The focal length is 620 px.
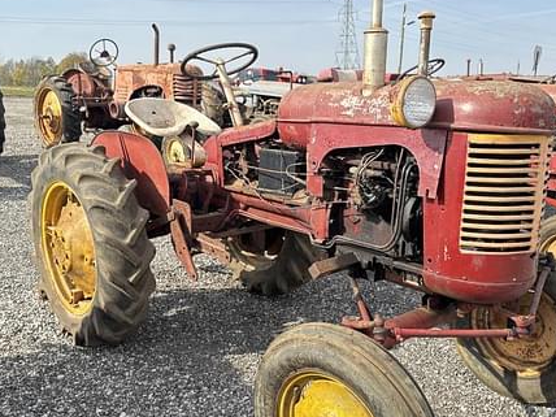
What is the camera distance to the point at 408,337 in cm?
243

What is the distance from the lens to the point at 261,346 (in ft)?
11.8

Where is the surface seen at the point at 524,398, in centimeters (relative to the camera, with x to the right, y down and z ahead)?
(122, 94, 302)

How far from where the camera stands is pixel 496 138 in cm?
213

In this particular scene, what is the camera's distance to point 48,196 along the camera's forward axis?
3795mm

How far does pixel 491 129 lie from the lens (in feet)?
6.98

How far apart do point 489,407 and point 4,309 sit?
2999 mm

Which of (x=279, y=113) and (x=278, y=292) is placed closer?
(x=279, y=113)

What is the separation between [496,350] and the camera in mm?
3135

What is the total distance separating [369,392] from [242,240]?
259cm

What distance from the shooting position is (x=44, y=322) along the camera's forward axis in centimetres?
383

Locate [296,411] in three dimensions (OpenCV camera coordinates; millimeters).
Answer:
(73, 787, 2377)

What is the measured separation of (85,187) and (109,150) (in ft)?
1.76

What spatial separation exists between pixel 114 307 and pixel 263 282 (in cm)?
127

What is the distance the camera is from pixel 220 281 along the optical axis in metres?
4.68

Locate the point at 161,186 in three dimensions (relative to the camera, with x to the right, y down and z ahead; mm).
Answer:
(-653, -123, 3503)

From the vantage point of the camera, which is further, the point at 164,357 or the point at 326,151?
the point at 164,357

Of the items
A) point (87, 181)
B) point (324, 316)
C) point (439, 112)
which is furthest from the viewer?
point (324, 316)

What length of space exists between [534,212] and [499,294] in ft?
1.07

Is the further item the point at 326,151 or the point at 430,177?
the point at 326,151

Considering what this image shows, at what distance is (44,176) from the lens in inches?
146

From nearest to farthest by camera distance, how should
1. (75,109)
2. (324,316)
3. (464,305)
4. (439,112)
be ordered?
(439,112), (464,305), (324,316), (75,109)

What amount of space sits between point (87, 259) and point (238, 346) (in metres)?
1.00
